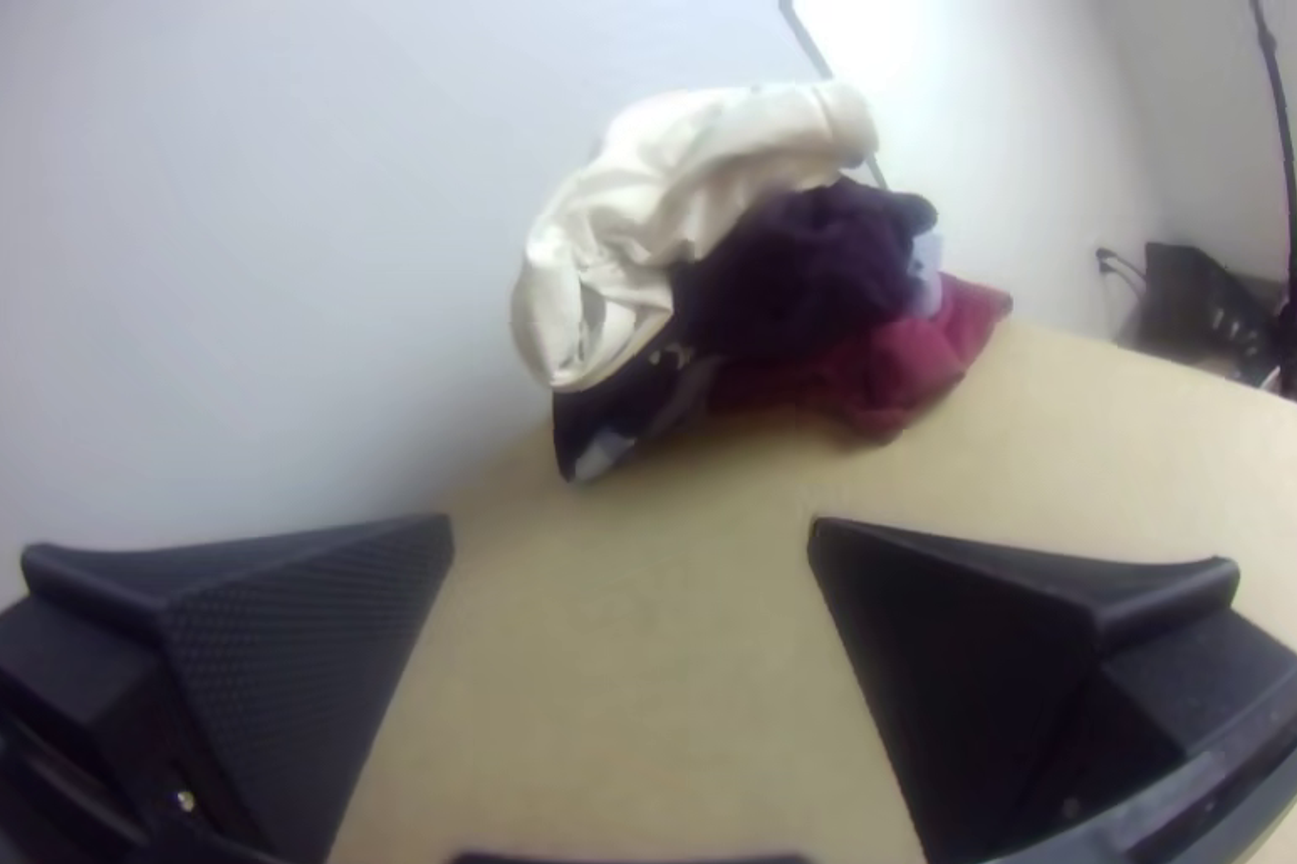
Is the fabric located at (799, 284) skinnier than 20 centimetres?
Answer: Yes
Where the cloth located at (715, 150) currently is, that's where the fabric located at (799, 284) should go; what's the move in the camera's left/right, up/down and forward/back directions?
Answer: Left: 3.9 centimetres, then up: 6.5 centimetres, then back: 0.4 centimetres
